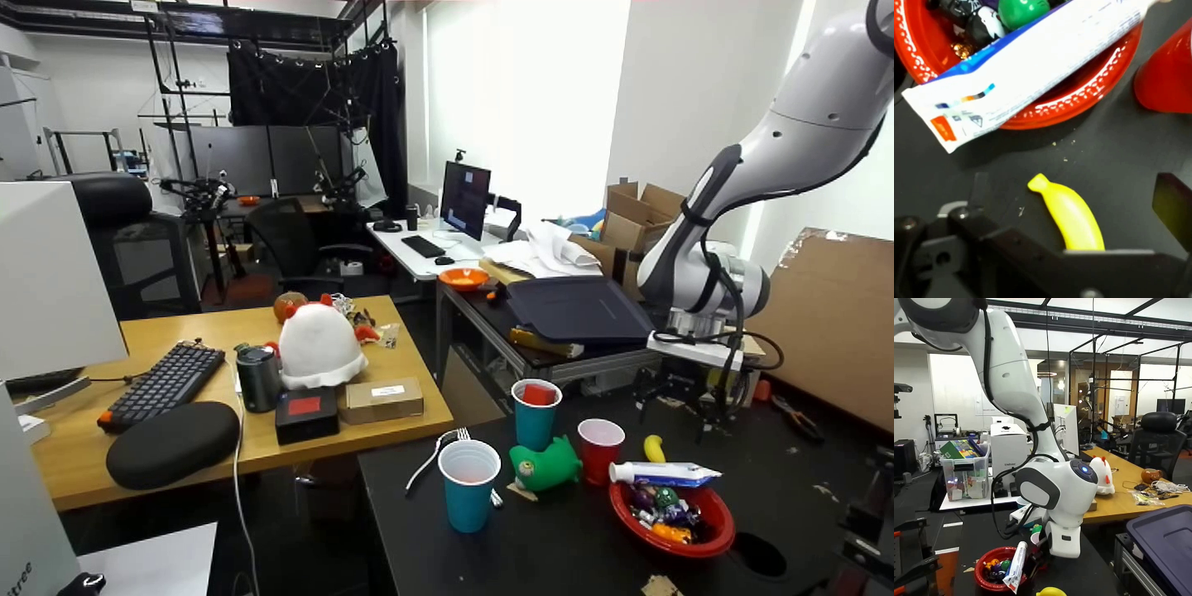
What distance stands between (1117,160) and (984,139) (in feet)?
0.373

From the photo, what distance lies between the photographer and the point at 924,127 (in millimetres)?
245

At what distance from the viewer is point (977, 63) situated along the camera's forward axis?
0.184m

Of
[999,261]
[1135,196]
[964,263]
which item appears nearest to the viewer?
[999,261]

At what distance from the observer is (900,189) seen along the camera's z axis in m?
0.242

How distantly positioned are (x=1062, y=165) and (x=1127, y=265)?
0.165 m

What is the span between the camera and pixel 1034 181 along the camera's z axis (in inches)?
9.68

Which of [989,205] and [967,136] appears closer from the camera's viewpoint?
[967,136]

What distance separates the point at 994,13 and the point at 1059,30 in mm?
62

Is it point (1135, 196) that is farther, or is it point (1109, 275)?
point (1135, 196)

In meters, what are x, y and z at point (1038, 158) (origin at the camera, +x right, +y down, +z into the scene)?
(-0.004, 0.007, 0.255)

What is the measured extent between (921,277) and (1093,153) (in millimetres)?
182

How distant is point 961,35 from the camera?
0.792 feet

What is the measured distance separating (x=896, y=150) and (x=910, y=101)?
8.4cm

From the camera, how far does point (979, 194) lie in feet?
0.429

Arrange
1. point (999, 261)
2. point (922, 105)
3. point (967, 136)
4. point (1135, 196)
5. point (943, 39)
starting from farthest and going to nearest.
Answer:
point (1135, 196)
point (943, 39)
point (967, 136)
point (922, 105)
point (999, 261)

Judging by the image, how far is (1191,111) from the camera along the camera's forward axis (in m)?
0.218

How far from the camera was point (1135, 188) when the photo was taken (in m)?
0.264

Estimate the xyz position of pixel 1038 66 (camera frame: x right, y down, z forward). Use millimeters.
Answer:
(-3, -48, 178)

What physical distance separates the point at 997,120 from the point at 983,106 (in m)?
0.013

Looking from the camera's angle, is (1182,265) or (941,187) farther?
(941,187)

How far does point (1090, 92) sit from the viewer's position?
0.683ft

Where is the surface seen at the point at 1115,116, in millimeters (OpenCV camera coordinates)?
(61, -27, 263)
